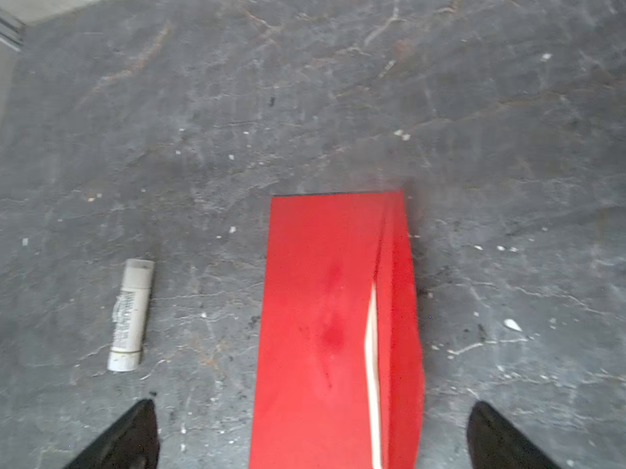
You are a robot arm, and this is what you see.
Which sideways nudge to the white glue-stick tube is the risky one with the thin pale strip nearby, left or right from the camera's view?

right

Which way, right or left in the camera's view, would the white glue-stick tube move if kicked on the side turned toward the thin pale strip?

left

